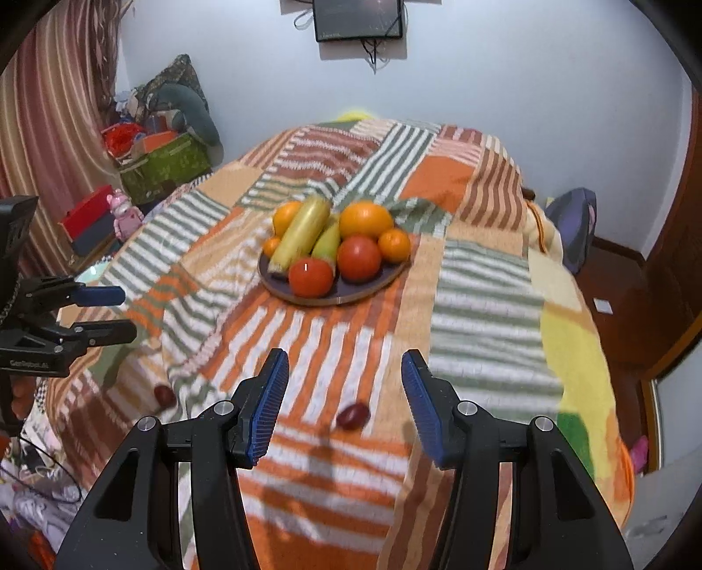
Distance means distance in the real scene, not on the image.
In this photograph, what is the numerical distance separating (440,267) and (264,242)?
8.83 inches

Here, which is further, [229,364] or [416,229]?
[416,229]

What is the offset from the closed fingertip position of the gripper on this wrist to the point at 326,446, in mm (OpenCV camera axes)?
(-13, 76, 44)

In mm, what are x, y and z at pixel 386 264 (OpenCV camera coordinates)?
(50, -31, 314)

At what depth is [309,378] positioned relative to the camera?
22.2 centimetres

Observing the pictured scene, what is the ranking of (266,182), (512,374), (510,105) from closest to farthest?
(512,374)
(266,182)
(510,105)

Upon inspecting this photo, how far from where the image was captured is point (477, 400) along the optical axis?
188mm

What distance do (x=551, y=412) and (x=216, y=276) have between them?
1.396ft

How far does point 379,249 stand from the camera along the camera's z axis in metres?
0.298

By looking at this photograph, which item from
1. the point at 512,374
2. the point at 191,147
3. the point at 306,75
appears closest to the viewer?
the point at 512,374

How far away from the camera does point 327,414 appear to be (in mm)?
198

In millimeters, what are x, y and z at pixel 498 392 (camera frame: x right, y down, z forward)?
(127, 83, 185)

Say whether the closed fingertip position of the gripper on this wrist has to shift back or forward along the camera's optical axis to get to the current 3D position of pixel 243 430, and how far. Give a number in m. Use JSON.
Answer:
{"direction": "back", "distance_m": 0.060}

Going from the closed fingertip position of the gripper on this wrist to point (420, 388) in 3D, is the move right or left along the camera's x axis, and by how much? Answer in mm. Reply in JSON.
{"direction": "right", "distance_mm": 26}

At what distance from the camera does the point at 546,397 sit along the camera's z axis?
168mm

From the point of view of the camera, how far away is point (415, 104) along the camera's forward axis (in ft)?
3.409

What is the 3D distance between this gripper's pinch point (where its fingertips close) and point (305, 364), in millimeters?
113

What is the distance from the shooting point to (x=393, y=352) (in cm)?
22.3

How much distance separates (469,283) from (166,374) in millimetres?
346

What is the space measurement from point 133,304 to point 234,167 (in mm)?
374

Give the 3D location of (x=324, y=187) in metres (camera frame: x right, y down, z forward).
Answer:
(-0.033, -0.182, 0.456)

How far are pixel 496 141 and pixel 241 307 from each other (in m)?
0.706

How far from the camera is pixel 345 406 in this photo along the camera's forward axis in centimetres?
18.9

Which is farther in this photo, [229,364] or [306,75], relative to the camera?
[306,75]

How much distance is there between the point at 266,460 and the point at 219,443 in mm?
128

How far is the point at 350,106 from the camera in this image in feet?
3.698

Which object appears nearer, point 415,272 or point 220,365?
point 220,365
